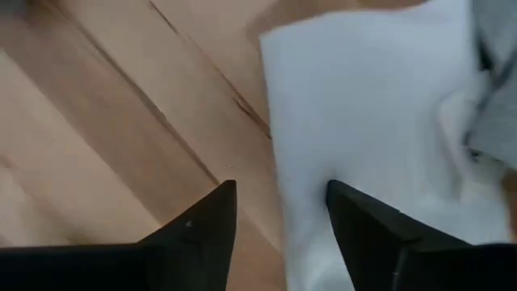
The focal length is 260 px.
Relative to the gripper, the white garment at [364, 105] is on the right.
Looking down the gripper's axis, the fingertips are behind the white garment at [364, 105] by 1.3 centimeters.
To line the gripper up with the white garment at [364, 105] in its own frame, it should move 3.1 centimeters to the right and 3.4 centimeters up.
